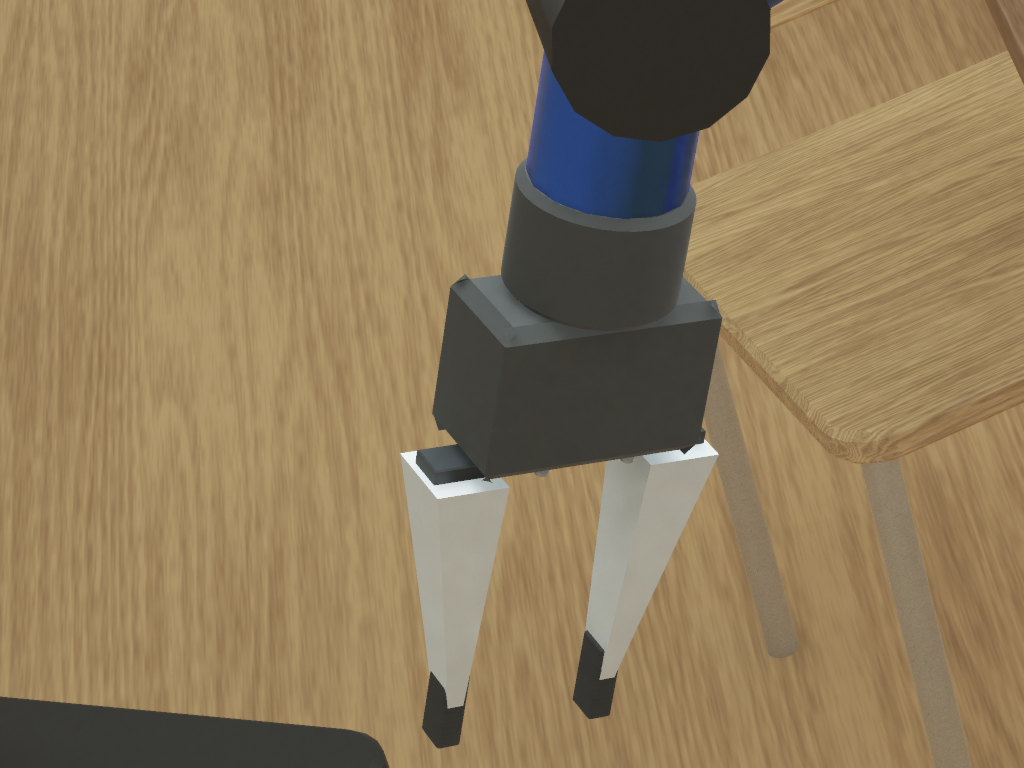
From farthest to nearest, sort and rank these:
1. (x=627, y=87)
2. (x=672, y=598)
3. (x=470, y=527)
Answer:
(x=672, y=598)
(x=470, y=527)
(x=627, y=87)

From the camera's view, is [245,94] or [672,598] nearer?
[672,598]

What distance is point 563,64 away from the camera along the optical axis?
1.11 metres

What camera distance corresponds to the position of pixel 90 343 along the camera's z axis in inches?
149.39

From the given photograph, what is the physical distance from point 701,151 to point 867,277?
1158mm

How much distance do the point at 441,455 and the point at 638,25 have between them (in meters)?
0.18

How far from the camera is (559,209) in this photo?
116.2cm

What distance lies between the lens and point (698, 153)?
3.80 metres

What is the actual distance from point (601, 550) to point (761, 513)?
170.9cm

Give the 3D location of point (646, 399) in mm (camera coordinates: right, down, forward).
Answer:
(46, 5, 1213)

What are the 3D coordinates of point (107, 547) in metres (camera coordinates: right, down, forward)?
(-0.397, 0.160, 3.462)

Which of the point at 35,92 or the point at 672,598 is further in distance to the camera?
the point at 35,92

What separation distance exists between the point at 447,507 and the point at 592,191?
12.7 cm

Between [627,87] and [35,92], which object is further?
[35,92]

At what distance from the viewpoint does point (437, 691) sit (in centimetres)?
126.8

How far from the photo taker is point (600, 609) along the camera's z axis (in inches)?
50.67

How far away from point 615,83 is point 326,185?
2.84 m

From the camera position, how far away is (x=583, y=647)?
4.264ft

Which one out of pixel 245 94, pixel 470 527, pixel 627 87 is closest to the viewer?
pixel 627 87

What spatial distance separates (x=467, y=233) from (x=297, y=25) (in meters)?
0.62

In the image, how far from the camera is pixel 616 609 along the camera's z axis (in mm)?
1276

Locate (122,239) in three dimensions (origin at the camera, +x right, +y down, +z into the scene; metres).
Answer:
(-0.438, -0.162, 3.966)

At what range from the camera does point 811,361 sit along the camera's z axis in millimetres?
2586
